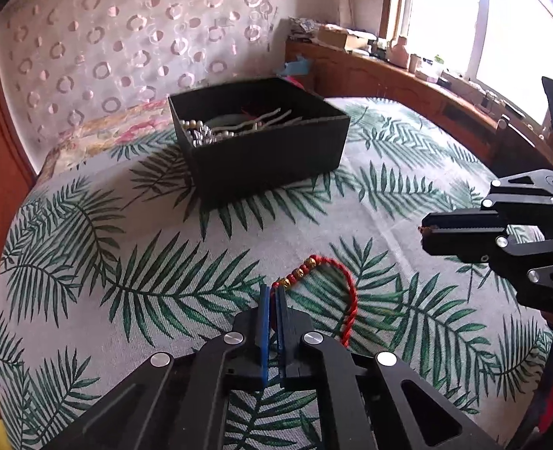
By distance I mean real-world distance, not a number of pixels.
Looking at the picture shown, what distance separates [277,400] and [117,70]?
2.089 metres

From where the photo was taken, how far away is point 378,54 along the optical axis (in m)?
1.320

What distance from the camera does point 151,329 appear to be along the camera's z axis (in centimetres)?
11.4

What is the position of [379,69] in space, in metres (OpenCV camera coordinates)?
(0.654, -0.991, 1.146)

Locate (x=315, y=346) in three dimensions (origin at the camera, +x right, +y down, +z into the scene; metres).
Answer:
(0.013, 0.041, 0.072)

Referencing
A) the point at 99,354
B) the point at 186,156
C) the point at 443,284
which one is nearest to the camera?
the point at 99,354

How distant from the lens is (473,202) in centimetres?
20.8

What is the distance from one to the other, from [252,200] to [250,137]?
54 mm

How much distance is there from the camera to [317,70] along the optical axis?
5.230ft

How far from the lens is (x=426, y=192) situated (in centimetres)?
20.7

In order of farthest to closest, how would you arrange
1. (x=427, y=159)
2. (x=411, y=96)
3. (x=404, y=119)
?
1. (x=411, y=96)
2. (x=404, y=119)
3. (x=427, y=159)

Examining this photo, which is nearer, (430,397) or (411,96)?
(430,397)

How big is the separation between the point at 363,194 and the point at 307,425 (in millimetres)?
178

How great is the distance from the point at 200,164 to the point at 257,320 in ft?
0.333

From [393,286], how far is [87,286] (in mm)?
216

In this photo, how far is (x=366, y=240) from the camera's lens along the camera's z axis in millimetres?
164

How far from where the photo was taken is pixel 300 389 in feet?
0.211

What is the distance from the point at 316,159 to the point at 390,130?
186 mm

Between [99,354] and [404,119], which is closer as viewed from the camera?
[99,354]

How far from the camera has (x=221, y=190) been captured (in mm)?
166

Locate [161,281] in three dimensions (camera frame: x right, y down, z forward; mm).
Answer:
(-74, 36, 135)

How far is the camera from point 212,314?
12.5 centimetres

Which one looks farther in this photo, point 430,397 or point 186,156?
point 186,156
